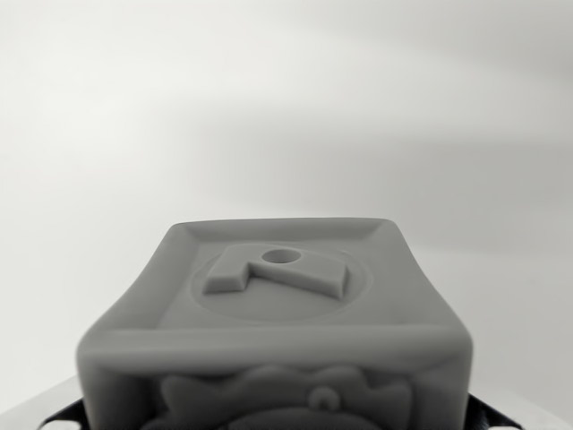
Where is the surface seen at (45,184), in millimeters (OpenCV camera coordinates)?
(-126, -16, 232)

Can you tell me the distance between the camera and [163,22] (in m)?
0.210

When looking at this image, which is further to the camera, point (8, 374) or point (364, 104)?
point (8, 374)

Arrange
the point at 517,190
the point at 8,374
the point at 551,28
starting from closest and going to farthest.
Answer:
the point at 551,28 → the point at 517,190 → the point at 8,374

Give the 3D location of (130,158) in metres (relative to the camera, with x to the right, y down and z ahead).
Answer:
(-0.082, -0.029, 0.228)

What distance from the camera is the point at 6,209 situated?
0.773 ft

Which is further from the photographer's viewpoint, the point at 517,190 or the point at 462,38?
the point at 517,190

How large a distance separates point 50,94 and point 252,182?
105 millimetres

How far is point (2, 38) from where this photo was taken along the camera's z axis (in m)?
0.212

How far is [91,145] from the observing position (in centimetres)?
22.6

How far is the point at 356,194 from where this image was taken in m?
0.233

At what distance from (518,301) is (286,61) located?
178 millimetres

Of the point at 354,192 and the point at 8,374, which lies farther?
the point at 8,374

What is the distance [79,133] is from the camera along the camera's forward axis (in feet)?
0.737

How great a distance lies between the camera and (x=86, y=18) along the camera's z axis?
0.689 feet

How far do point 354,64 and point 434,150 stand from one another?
5.8 centimetres

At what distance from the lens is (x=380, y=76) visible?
0.217 metres

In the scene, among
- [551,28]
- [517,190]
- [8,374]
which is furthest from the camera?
[8,374]

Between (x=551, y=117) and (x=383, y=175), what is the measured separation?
0.277ft

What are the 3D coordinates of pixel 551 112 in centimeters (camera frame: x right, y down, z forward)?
(12.5, -5.0, 22.2)

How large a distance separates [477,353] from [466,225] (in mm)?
77

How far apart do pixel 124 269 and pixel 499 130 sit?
206mm

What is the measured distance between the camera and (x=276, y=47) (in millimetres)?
213
